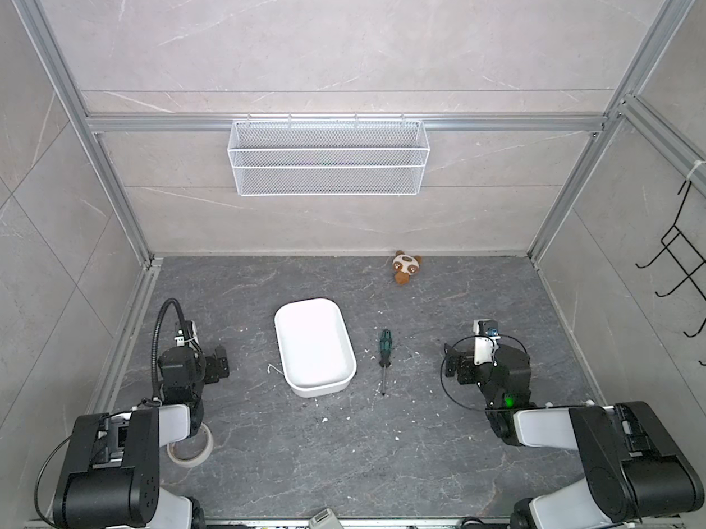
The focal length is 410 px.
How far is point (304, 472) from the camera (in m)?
0.838
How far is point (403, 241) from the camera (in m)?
1.241
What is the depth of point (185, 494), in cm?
81.3
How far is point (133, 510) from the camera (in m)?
0.437
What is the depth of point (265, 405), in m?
0.930
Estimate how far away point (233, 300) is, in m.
1.124
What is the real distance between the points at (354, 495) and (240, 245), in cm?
76.6
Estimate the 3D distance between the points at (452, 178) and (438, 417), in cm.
60.1
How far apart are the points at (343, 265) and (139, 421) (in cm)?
80.3
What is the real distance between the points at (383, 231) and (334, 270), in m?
0.185
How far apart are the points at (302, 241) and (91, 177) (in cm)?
57.0
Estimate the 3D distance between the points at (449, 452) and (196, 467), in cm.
52.9
